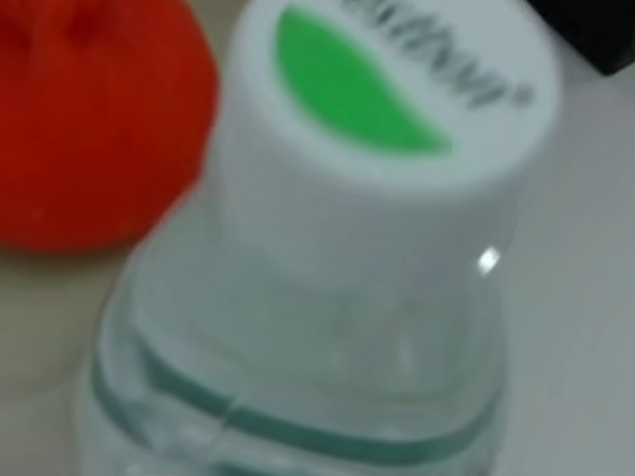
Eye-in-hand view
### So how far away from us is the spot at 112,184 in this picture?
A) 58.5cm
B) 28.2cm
B

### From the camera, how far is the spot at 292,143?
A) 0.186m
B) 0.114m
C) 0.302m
B

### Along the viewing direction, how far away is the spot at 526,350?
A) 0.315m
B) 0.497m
A

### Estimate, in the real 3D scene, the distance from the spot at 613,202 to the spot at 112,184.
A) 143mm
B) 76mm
A

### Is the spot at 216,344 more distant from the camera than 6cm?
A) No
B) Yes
B

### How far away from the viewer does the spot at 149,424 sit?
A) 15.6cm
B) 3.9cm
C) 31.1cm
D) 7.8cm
A

